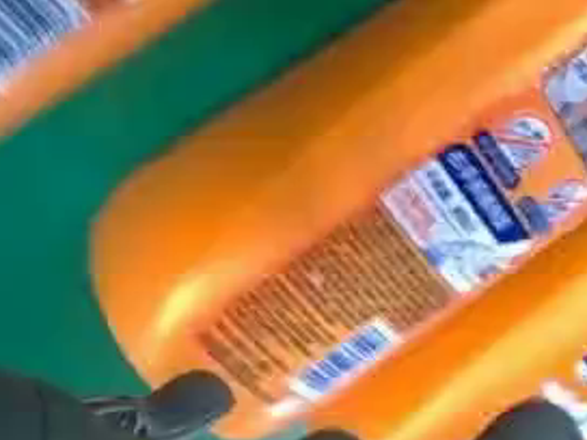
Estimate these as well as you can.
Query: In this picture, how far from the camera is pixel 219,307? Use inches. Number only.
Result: 9.2
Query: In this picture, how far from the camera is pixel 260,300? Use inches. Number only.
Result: 9.2
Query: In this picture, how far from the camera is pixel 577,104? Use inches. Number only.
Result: 8.8
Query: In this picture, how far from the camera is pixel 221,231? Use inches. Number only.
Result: 9.2
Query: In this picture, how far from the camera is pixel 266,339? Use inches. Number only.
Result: 9.5
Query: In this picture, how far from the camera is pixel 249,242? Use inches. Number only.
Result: 9.1
